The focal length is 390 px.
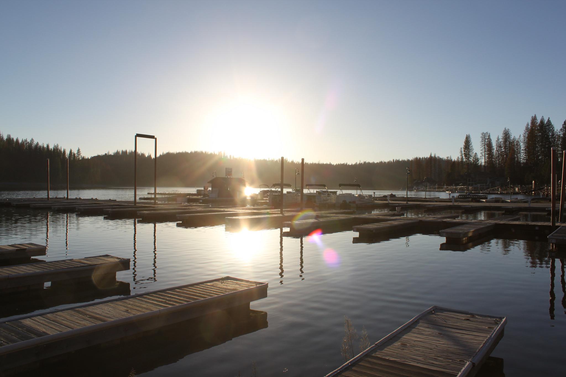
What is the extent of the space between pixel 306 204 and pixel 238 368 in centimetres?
3862

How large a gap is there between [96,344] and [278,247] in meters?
12.6

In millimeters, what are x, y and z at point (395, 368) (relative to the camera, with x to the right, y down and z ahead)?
(1402, 2242, 4918)

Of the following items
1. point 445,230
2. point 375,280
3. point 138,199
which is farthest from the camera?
point 138,199

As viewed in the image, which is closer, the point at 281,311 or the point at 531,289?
the point at 281,311

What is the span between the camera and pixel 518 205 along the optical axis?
41.5 m

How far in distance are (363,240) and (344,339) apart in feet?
48.8

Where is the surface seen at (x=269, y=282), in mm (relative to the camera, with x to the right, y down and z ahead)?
(-384, 2748, 11523)

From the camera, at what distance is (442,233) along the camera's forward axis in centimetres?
1978

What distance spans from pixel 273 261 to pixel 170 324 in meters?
8.01

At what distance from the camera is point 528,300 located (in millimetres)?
9930

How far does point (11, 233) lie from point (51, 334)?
66.0ft

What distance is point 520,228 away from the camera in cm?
2380

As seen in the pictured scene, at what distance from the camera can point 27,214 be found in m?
34.5

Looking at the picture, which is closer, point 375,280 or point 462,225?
point 375,280

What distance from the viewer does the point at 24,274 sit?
9719mm

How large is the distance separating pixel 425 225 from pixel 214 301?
71.2 ft

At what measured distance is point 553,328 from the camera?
7836 millimetres

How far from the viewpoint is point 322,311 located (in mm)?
8656

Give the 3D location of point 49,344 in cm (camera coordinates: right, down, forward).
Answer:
(-327, 219, 552)

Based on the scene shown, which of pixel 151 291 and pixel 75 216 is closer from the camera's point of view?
pixel 151 291

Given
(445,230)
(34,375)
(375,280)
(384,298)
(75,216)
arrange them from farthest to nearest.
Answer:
1. (75,216)
2. (445,230)
3. (375,280)
4. (384,298)
5. (34,375)

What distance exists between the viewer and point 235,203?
164 feet
